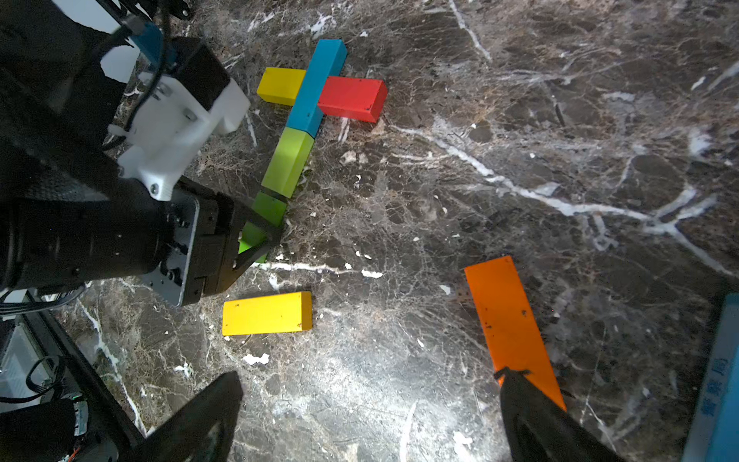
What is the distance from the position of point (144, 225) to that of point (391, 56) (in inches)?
9.18

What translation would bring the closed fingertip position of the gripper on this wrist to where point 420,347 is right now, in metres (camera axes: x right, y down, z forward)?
(0.038, 0.023, 0.090)

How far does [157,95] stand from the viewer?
5.92 inches

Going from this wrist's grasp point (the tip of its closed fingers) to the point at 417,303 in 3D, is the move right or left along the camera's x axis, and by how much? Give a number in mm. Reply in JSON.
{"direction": "right", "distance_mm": 37}

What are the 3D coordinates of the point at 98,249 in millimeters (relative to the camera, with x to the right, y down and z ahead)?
(-138, 6, 134)

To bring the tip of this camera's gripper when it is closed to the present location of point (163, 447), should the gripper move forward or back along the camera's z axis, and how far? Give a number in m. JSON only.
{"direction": "back", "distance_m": 0.032}

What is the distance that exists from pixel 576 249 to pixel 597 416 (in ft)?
0.28

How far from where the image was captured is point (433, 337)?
18.3cm

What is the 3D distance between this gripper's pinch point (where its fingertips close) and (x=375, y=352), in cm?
10.6

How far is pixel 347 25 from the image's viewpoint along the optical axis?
270 millimetres

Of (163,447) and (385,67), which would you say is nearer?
(163,447)

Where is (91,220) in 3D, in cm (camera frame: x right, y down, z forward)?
(-13.9, -0.8, 13.1)

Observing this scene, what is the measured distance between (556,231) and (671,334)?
0.233 feet

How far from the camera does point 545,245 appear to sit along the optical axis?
16.6cm

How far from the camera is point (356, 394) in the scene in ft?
0.65

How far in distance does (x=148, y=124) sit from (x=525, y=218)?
0.24 metres

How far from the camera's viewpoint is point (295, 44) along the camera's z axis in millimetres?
297

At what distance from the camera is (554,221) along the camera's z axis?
0.17 metres

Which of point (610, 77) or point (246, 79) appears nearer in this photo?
point (610, 77)

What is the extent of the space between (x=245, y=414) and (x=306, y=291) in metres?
0.12

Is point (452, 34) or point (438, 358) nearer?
point (438, 358)

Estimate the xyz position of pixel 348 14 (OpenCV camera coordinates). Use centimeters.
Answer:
(-1.8, -21.9, 27.2)

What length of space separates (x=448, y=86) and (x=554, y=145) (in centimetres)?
9.1

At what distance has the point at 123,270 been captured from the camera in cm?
14.9

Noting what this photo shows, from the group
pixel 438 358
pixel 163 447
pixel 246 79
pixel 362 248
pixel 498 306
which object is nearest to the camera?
pixel 163 447

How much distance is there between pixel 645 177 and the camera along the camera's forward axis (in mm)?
152

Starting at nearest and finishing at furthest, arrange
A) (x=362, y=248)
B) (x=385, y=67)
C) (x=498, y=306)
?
1. (x=498, y=306)
2. (x=362, y=248)
3. (x=385, y=67)
